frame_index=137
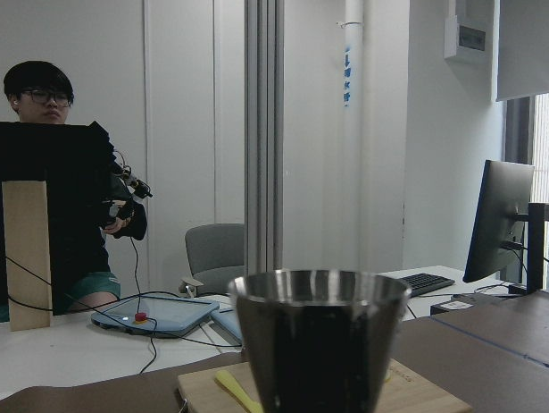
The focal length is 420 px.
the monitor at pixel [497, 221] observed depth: 3.7 ft
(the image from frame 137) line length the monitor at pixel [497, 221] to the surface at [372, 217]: 5.3 ft
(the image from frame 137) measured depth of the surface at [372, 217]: 9.0 ft
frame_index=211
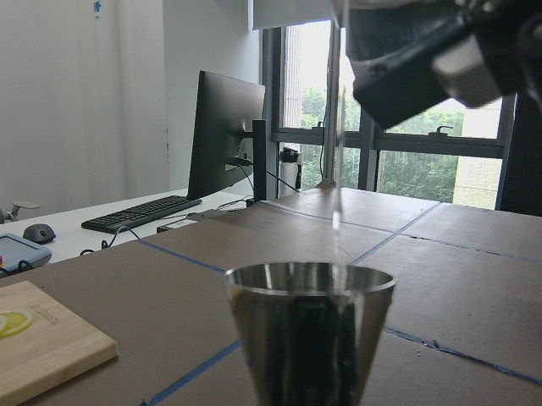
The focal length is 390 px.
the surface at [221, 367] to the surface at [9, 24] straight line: 8.5 ft
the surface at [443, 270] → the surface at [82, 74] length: 8.7 ft
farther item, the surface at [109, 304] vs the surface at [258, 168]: the surface at [258, 168]
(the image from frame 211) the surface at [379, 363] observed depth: 1.4 ft
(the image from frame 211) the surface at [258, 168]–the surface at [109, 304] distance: 2.4 ft
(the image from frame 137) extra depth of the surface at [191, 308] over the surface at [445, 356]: 1.6 ft
